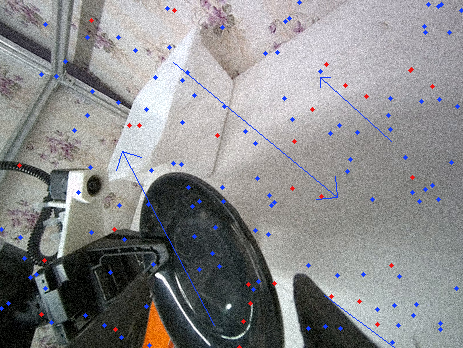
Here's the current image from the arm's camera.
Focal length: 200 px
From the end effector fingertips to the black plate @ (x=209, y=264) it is 6 cm.
